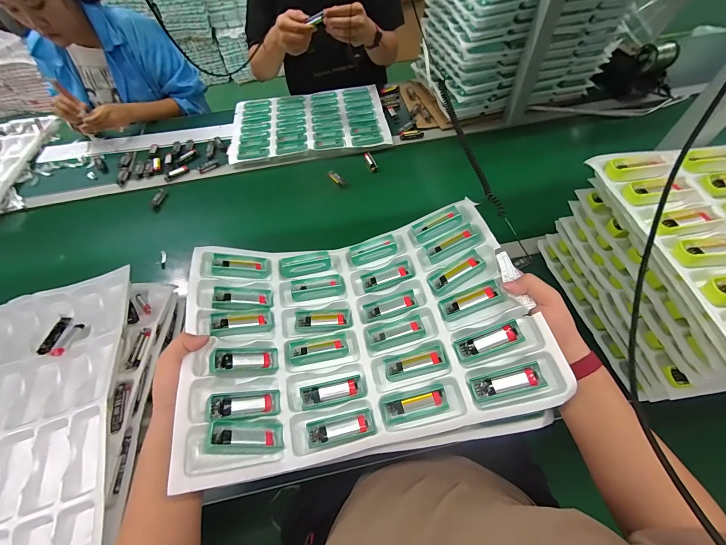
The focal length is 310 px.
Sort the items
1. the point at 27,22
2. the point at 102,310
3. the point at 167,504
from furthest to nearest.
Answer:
the point at 27,22 > the point at 102,310 > the point at 167,504

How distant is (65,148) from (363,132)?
958 millimetres

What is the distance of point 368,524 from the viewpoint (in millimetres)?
320

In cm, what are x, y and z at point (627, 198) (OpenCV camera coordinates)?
(36.3, -10.1, 42.6)

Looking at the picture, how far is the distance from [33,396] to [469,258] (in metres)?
0.686

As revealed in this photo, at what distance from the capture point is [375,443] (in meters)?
0.378

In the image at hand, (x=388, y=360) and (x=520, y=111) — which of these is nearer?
(x=388, y=360)

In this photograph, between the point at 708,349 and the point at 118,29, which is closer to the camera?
the point at 708,349

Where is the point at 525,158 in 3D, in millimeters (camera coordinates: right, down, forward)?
(649, -456, 1239)

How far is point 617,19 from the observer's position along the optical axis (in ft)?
2.747

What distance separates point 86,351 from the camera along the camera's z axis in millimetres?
491

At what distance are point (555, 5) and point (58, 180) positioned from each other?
4.551ft

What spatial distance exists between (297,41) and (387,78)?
47.0cm

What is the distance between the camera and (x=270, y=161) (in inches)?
34.99

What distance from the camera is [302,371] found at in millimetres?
413

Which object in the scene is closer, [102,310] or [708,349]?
[708,349]

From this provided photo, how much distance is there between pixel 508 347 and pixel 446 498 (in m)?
0.185

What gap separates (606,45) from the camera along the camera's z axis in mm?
892

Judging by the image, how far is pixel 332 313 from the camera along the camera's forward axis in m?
0.462

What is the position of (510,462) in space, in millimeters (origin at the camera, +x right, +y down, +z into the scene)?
(301, 387, 630)

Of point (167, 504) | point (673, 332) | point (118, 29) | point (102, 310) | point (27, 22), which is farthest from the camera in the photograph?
point (118, 29)

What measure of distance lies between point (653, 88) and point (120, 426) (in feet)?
5.078

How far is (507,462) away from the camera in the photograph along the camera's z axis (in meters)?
0.632
